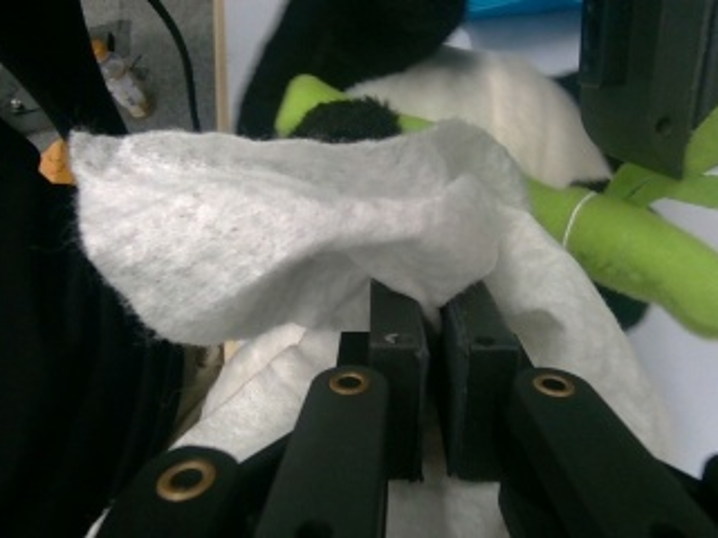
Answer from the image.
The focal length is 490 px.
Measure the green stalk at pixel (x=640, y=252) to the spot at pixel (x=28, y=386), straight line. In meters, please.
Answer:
0.298 m
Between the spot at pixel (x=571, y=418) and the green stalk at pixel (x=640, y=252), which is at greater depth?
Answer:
The green stalk at pixel (x=640, y=252)
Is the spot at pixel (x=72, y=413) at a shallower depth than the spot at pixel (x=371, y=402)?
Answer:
No
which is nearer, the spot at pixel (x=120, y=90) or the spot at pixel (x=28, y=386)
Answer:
The spot at pixel (x=28, y=386)
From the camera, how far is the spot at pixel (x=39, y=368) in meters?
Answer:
0.273 m
